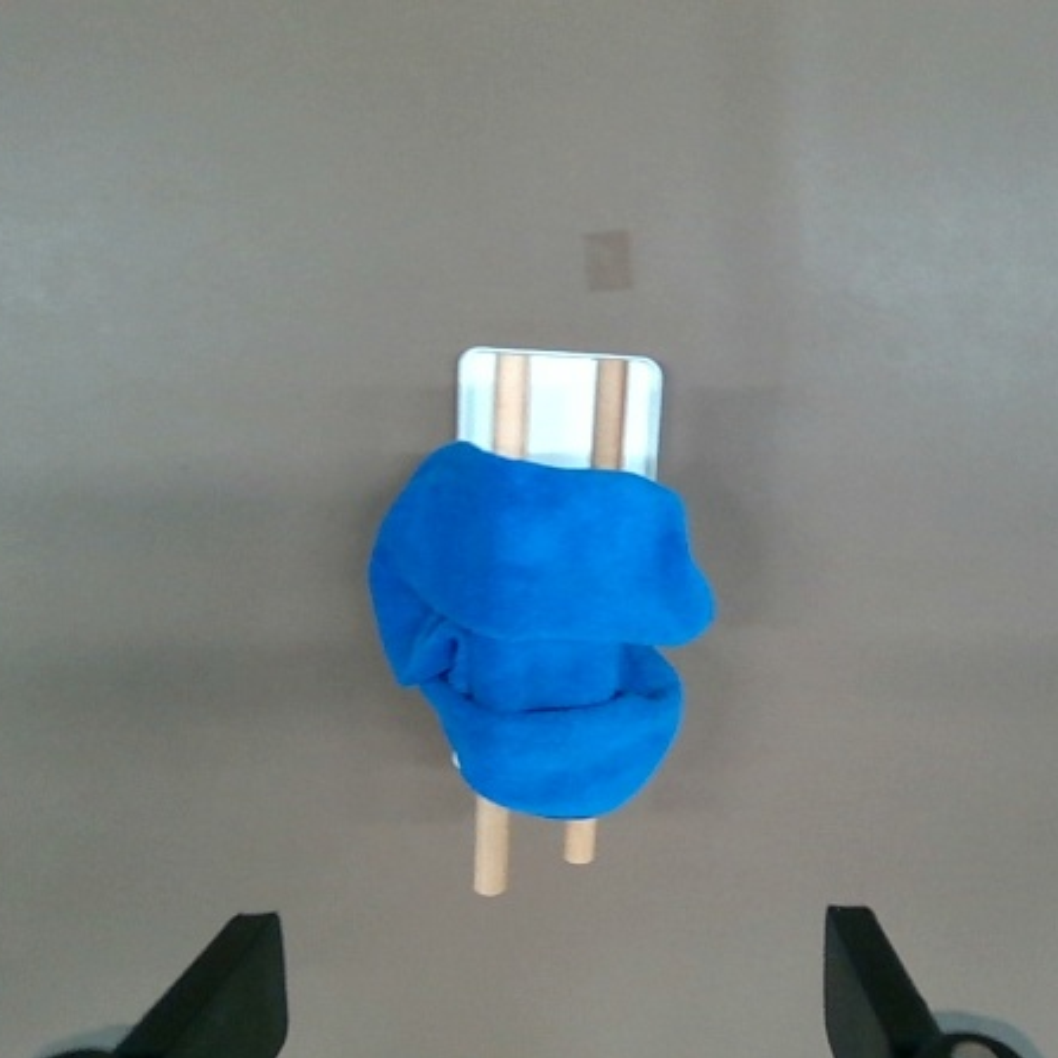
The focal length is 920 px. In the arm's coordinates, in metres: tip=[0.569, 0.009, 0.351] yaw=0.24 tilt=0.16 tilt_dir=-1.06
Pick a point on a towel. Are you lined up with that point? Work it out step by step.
Towel: at (527, 582)
Going straight down, the gripper lands at: (568, 602)
Gap right in the image ≈ -0.017 m
Gap up in the image ≈ 0.011 m
Image right, in the arm's axes = (cos(yaw), sin(yaw)) = (cos(0.24), sin(0.24)) = (0.971, 0.238)
Image up, in the arm's axes = (-sin(yaw), cos(yaw)) = (-0.238, 0.971)
Move = gap right · image right + gap up · image up = -0.017 · (0.971, 0.238) + 0.011 · (-0.238, 0.971) = (-0.019, 0.007) m
Target = tip + move = (0.569, 0.009) + (-0.019, 0.007) = (0.550, 0.016) m
Length of the move = √((-0.019)² + 0.007²) = 0.02025 m
Lined up (within 0.02 m)? 0.02025 ≥ 0.02, so no
